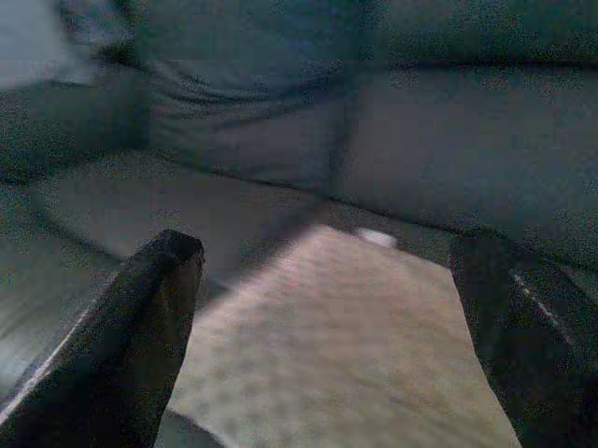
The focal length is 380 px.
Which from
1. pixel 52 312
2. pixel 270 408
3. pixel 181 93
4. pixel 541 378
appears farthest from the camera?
pixel 181 93

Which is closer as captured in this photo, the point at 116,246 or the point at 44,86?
the point at 116,246

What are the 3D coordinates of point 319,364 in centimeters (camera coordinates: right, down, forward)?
(1.5, 11.0, 28.7)

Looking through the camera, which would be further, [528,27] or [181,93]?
[181,93]

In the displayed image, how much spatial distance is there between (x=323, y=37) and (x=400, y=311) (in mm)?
496

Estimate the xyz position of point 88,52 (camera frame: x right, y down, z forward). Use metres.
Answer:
(-0.505, -0.402, 0.896)

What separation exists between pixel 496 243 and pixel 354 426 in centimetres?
20.6

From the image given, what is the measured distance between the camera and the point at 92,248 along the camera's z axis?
1.879 ft

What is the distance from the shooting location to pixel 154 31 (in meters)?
0.796

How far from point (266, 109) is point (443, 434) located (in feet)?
1.956

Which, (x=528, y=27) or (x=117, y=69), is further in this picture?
(x=117, y=69)

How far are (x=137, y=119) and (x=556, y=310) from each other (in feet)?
3.215

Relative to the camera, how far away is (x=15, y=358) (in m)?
0.395

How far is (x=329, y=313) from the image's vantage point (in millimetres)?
334

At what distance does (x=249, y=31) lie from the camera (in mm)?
659

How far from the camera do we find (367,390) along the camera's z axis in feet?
0.873

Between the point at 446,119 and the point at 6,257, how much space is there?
0.676 metres

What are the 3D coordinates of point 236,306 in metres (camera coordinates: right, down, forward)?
(-0.057, 0.079, 0.344)

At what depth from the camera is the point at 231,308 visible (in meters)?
0.346

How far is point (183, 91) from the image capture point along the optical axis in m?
0.780

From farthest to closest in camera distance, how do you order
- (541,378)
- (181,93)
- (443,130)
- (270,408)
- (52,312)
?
1. (181,93)
2. (443,130)
3. (52,312)
4. (270,408)
5. (541,378)

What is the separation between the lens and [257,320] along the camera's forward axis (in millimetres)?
322

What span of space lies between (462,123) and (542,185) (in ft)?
0.447
